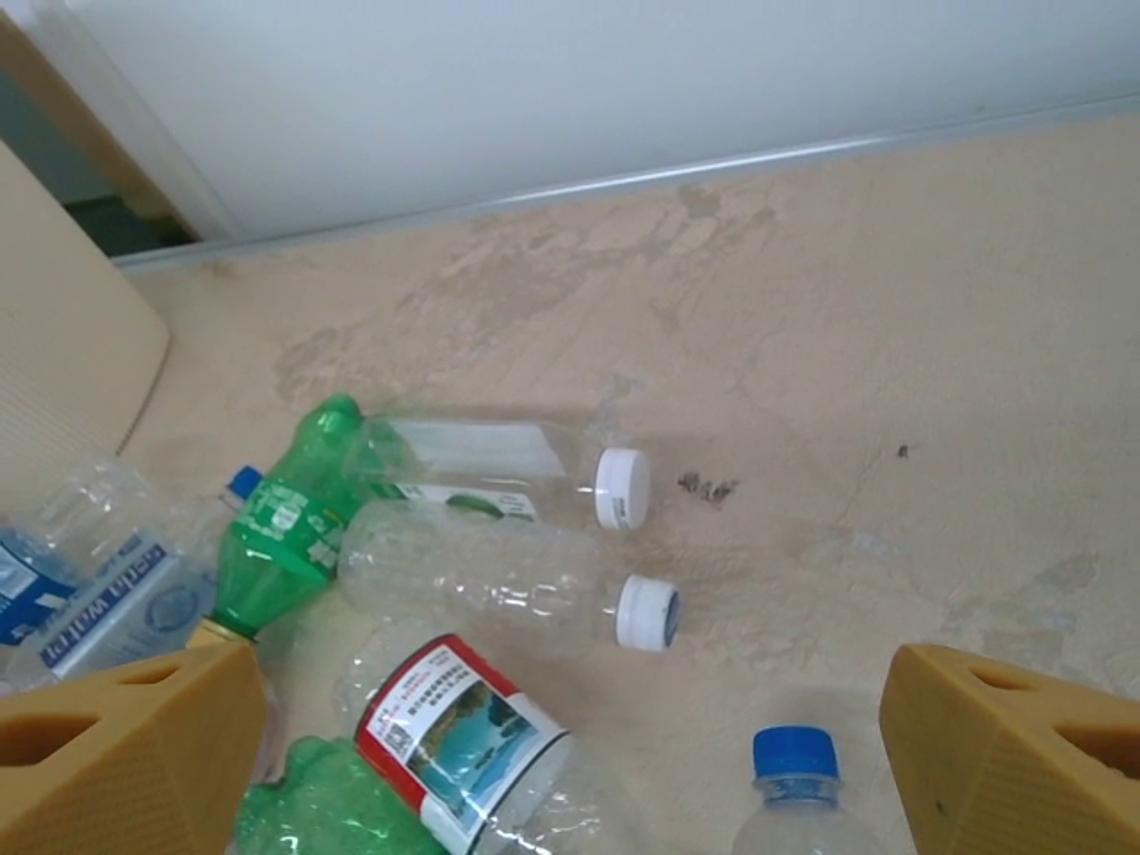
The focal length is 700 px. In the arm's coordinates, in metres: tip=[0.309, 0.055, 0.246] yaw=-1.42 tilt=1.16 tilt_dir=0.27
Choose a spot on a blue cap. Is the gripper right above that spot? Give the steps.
Blue cap: pixel (793, 749)
Going straight down, the gripper lands: below the picture
Gap right in the picture: about 0.029 m
Gap up in the picture: about 0.035 m
Picture right, in the arm's axes = (cos(yaw), sin(yaw)) = (cos(-1.42), sin(-1.42)) = (0.150, -0.989)
Picture up, in the arm's axes = (-sin(yaw), cos(yaw)) = (0.989, 0.150)
Move = gap right * picture right + gap up * picture up = 0.029 * (0.150, -0.989) + 0.035 * (0.989, 0.150) = (0.039, -0.023) m
New position = tip + move = (0.309, 0.055) + (0.039, -0.023) = (0.348, 0.032) m
Distance to move = sqrt(0.039^2 + (-0.023)^2) = 0.045 m
Lined up (within 0.02 m)? 0.045 >= 0.02, so no
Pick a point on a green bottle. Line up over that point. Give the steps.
Green bottle: pixel (282, 544)
Going straight down, the gripper lands: below the picture
Gap right in the picture: about -0.211 m
Gap up in the picture: about 0.148 m
Picture right, in the arm's axes = (cos(yaw), sin(yaw)) = (cos(-1.42), sin(-1.42)) = (0.150, -0.989)
Picture up, in the arm's axes = (-sin(yaw), cos(yaw)) = (0.989, 0.150)
Move = gap right * picture right + gap up * picture up = -0.211 * (0.150, -0.989) + 0.148 * (0.989, 0.150) = (0.115, 0.231) m
New position = tip + move = (0.309, 0.055) + (0.115, 0.231) = (0.424, 0.286) m
Distance to move = sqrt(0.115^2 + 0.231^2) = 0.258 m
Already lined up (within 0.02 m)? 0.258 >= 0.02, so no
